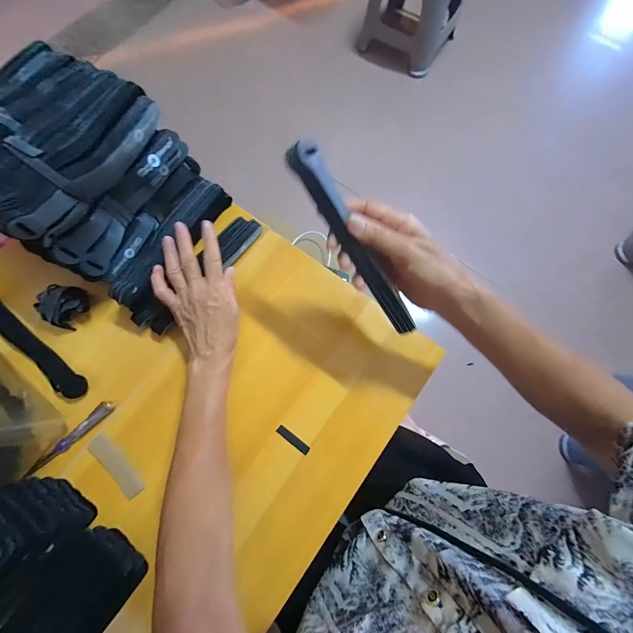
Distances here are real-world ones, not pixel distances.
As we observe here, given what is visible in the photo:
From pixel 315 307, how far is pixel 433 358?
16.9 centimetres

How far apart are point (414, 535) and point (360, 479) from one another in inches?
3.29

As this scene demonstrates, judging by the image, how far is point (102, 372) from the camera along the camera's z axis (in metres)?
0.385

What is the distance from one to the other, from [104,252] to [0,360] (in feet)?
0.689

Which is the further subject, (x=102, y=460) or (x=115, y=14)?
(x=115, y=14)

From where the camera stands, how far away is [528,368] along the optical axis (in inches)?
10.84

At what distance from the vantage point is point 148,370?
390 mm

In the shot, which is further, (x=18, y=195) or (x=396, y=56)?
(x=396, y=56)

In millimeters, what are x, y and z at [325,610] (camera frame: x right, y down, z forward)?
(10, 309, 307)

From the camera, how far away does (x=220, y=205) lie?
412mm

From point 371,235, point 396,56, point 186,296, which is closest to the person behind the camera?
point 371,235

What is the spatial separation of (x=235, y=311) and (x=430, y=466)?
1.314 ft

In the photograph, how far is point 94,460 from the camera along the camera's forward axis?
362mm

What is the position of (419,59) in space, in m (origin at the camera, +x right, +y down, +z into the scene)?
(0.390, -0.976, 1.110)

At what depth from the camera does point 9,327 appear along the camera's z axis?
401 mm

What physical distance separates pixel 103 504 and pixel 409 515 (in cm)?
36.5

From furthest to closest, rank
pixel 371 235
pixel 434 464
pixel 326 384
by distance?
pixel 434 464 → pixel 326 384 → pixel 371 235

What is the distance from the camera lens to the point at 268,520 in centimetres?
34.1

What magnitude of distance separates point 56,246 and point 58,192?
0.187 feet

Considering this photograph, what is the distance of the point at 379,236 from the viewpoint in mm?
257

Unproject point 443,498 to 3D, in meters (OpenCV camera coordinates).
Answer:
(0.135, 0.194, 0.311)

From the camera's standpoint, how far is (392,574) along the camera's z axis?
0.284 metres

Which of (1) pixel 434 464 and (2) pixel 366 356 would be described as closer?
(2) pixel 366 356
